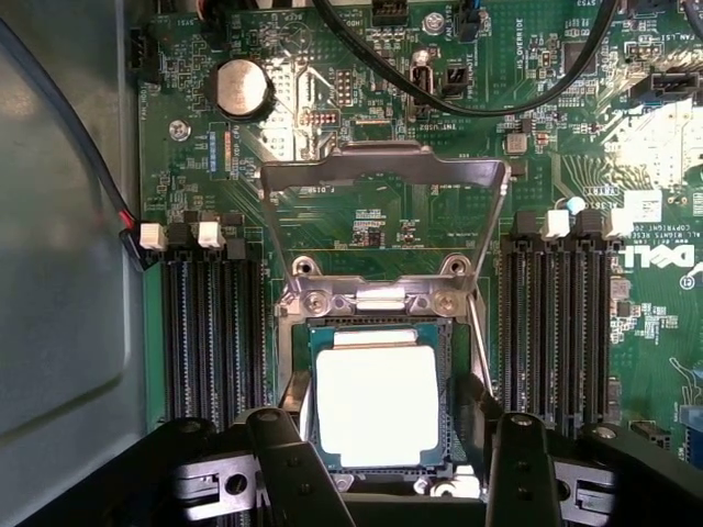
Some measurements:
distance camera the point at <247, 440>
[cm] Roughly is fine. Roughly 10 centimeters.
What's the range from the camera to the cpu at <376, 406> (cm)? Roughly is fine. Roughly 15 centimeters.
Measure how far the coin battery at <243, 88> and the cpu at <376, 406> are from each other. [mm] Roughly 124 millimeters.
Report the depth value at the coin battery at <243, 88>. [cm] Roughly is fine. Roughly 16 centimeters.
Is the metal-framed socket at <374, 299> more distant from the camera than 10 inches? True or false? False.
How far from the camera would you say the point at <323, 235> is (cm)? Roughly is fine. Roughly 16 centimeters.
